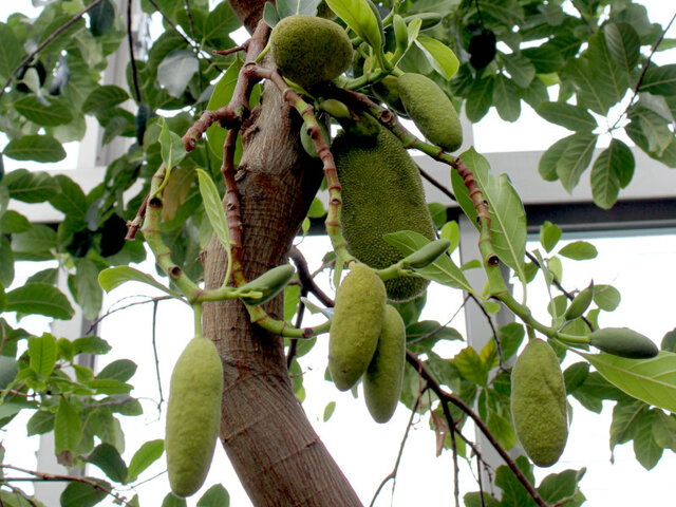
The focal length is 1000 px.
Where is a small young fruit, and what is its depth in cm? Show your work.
Location: (192, 415)
Opposite edges: (184, 495), (201, 337)
Span in pixels = sqrt((201 - 184)**2 + (495 - 337)**2) = 159 px
Actual span ~ 14.2 cm
Depth = focal length * actual span / span in pixels = 1000 * 14.2 / 159 = 89.3 cm
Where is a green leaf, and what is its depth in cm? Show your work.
Location: (502, 212)
Opposite edges: (473, 148), (525, 282)
Span in pixels = sqrt((525 - 473)**2 + (282 - 148)**2) = 144 px
Actual span ~ 16.6 cm
Depth = focal length * actual span / span in pixels = 1000 * 16.6 / 144 = 115.3 cm
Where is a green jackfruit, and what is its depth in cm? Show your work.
Location: (380, 204)
Opposite edges: (365, 141), (404, 299)
Span in pixels = sqrt((404 - 365)**2 + (299 - 141)**2) = 163 px
Actual span ~ 21.8 cm
Depth = focal length * actual span / span in pixels = 1000 * 21.8 / 163 = 133.7 cm
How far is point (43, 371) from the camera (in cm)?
166.7
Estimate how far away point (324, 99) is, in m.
1.263
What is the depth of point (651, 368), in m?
1.078
